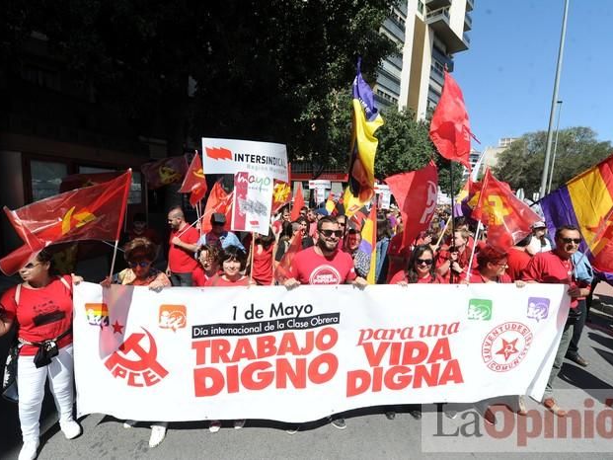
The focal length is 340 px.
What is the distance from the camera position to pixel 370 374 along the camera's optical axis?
9.54ft

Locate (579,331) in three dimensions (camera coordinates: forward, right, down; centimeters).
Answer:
(397, 335, 124)

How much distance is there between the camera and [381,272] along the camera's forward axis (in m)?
5.47

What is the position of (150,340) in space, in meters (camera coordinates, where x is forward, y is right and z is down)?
(2.73, -1.24, 0.88)

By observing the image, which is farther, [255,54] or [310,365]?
[255,54]

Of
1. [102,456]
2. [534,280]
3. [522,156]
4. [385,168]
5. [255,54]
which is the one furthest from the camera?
[522,156]

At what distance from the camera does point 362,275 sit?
4.77 metres

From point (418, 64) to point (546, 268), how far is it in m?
51.6

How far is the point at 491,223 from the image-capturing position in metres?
3.41

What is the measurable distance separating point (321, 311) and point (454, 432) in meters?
1.66

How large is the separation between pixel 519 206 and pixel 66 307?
164 inches

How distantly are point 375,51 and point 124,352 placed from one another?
1049 cm

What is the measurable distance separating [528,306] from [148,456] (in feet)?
11.3

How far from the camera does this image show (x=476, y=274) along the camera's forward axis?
3.38m

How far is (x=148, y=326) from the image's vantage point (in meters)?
2.72

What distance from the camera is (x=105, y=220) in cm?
280

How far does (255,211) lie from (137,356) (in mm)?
1584

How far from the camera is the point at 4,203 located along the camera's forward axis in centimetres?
773

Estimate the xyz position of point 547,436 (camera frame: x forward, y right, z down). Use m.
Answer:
(2.89, 2.14, 1.84)

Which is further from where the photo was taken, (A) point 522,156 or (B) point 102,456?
(A) point 522,156

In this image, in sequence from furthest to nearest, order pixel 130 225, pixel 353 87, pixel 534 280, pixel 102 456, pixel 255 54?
pixel 130 225 > pixel 255 54 > pixel 353 87 > pixel 534 280 > pixel 102 456

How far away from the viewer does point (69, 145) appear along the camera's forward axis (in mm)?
8860

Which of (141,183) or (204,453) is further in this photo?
(141,183)
